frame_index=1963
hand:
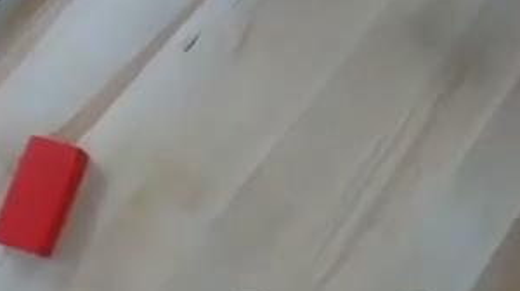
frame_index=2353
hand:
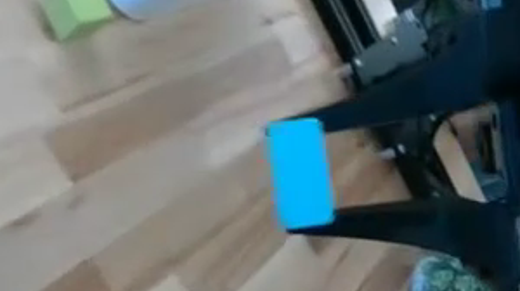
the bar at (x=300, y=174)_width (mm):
17
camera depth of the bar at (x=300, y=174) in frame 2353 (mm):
158
